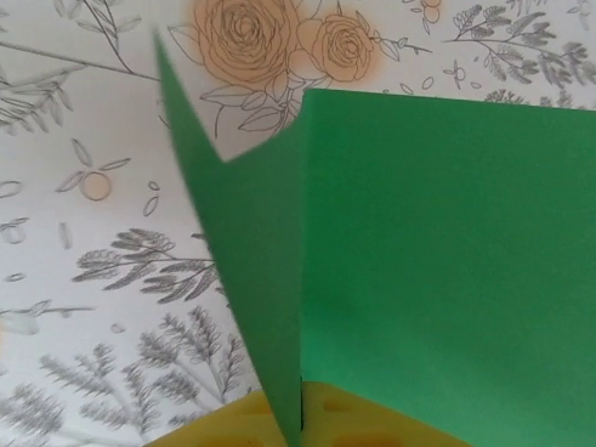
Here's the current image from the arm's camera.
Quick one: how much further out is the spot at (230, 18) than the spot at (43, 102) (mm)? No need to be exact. 24 mm
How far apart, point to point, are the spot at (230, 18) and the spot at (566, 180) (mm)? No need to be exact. 124 mm
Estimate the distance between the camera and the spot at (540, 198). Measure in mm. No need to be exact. 141 mm
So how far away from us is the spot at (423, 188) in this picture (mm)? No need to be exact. 145 mm
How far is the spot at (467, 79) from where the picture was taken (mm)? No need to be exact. 222 mm
